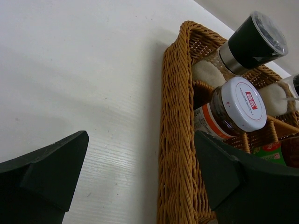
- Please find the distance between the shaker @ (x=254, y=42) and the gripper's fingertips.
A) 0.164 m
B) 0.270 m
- A
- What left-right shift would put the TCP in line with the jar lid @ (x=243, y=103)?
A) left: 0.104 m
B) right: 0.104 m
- B
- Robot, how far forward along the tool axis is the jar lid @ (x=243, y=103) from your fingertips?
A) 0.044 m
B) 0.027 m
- A
